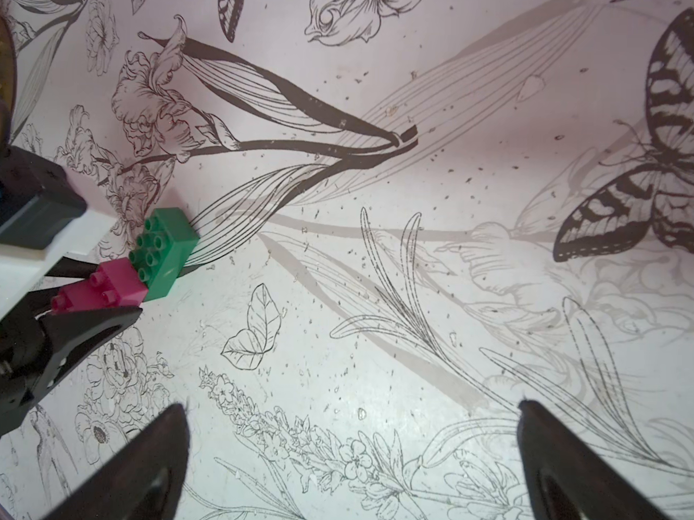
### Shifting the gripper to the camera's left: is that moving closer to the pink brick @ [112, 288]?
yes

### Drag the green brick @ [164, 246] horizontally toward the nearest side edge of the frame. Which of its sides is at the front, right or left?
left

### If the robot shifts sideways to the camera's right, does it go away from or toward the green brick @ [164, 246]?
away from

